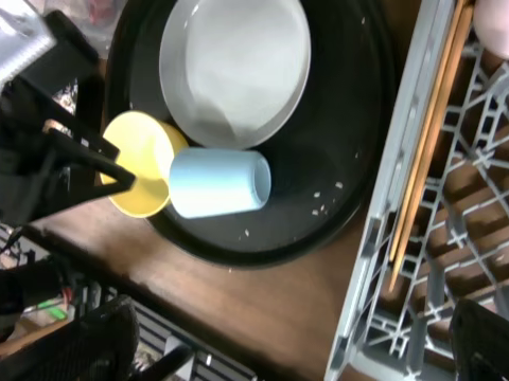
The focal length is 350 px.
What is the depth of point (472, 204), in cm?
29.4
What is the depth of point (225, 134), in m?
0.391
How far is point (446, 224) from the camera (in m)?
0.275
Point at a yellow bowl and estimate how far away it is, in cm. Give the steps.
Pixel: (148, 141)
Opposite edges: (121, 210), (152, 118)
Apparent size = sqrt((152 - 121)^2 + (210 - 118)^2) = 97 px
Physical size: about 11.8 cm
Distance = focal length * physical size / apparent size = 350 * 11.8 / 97 = 42.6 cm
